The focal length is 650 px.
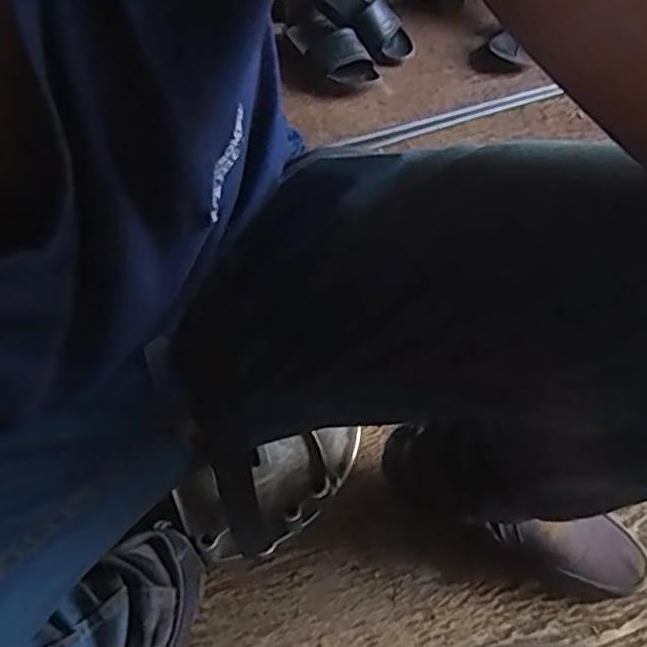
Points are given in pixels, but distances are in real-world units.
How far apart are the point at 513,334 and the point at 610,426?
0.233 ft

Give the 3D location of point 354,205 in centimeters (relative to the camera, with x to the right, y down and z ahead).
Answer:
(1.9, -7.4, 40.5)

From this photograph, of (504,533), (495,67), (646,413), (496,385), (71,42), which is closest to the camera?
(71,42)

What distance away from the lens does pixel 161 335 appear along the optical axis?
0.368 m

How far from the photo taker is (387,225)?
1.306 feet

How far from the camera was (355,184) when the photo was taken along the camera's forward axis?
1.317 feet

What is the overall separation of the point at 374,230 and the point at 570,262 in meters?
0.122

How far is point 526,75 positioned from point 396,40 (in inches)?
10.35

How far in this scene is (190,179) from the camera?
0.911 feet

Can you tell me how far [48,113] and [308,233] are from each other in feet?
0.746

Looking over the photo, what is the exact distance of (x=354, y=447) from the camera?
715 millimetres

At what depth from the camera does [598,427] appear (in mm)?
352

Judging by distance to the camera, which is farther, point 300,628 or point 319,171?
point 300,628

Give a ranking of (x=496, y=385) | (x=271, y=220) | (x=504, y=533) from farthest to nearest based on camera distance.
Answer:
1. (x=504, y=533)
2. (x=271, y=220)
3. (x=496, y=385)

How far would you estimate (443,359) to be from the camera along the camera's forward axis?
15.82 inches

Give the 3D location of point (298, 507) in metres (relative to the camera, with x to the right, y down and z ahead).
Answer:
(-0.024, 0.181, 0.643)

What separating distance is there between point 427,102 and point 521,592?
2.897 feet

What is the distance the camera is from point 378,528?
66.6 cm

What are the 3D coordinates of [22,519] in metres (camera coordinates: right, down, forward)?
(-0.151, 0.098, 0.328)

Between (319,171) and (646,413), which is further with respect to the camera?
(319,171)

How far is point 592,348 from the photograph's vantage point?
341mm

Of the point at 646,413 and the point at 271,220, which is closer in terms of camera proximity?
the point at 646,413

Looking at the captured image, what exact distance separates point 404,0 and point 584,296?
131.1 centimetres
